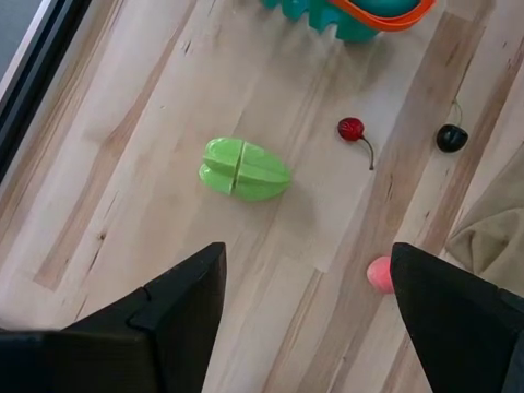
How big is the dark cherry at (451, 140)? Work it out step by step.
Actual size ≈ 2.6 cm
Opposite edges: (440, 129), (460, 149)
Apparent size = √((460 - 440)² + (149 - 129)²) = 28 px
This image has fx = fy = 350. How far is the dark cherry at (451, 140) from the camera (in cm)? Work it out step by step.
Distance from the camera = focal length × actual size / apparent size = 350 × 2.6 / 28 = 32.5 cm
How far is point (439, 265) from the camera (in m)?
0.088
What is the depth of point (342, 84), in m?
0.334
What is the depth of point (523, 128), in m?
0.330
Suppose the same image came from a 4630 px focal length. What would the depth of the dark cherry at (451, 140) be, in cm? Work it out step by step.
Distance from the camera = focal length × actual size / apparent size = 4630 × 2.6 / 28 = 429.9 cm
